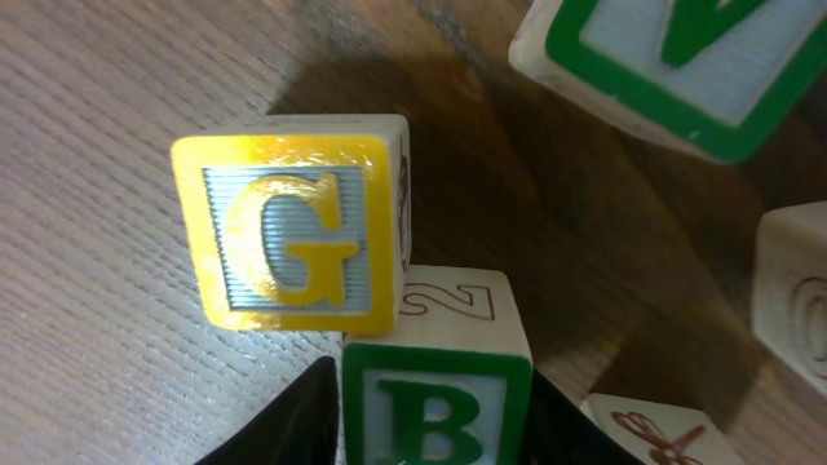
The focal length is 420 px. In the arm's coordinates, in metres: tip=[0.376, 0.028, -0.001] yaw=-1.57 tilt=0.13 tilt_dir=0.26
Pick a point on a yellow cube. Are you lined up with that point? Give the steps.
Yellow cube: pixel (293, 181)
Where the gripper would land: (413, 359)
Error right in the picture ~ -0.015 m
Error up in the picture ~ 0.051 m
Picture right, in the arm's axes = (cos(yaw), sin(yaw)) = (cos(-1.57), sin(-1.57)) = (0.001, -1.000)
Picture up, in the arm's axes = (-sin(yaw), cos(yaw)) = (1.000, 0.001)
Move = error right * picture right + error up * picture up = -0.015 * (0.001, -1.000) + 0.051 * (1.000, 0.001) = (0.051, 0.015) m
New position = tip + move = (0.376, 0.028) + (0.051, 0.015) = (0.427, 0.043) m
Distance to move = sqrt(0.051**2 + 0.015**2) = 0.053 m
Lined up (within 0.02 m)? 0.053 >= 0.02, so no
